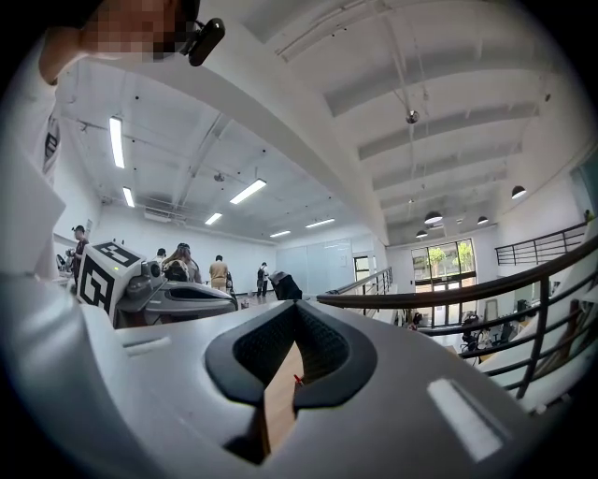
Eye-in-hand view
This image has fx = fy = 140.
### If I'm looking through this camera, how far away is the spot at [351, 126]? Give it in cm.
Close to 215.2 cm.

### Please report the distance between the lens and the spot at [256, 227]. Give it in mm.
Around 6702 mm.

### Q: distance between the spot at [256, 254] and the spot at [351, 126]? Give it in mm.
6132 mm

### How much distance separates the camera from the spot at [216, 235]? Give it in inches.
Estimated at 218.5 in.

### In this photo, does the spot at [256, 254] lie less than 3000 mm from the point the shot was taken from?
no

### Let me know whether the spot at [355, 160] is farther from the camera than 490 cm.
no

